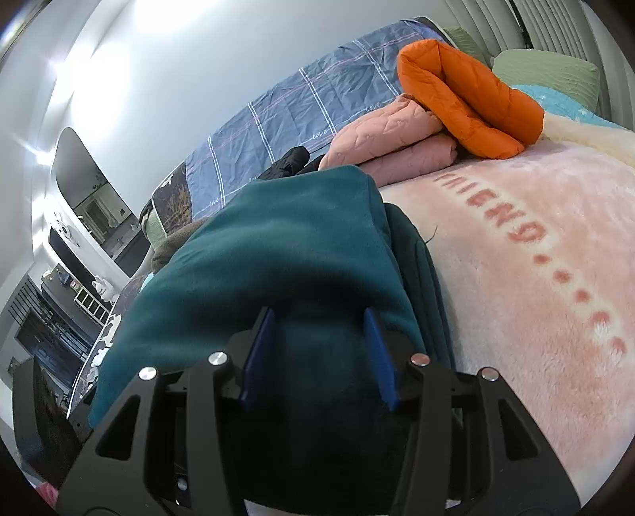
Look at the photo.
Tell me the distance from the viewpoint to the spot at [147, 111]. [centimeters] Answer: 116.8 centimeters, roughly.
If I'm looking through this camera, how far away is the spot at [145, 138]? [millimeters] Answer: About 1288 millimeters from the camera.
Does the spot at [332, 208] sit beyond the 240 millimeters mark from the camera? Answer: No
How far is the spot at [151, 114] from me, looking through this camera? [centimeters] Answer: The depth is 118.1 centimeters.
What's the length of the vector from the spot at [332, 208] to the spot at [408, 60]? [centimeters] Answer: Straight line: 24.0 centimeters.
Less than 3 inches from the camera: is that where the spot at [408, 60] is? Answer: No
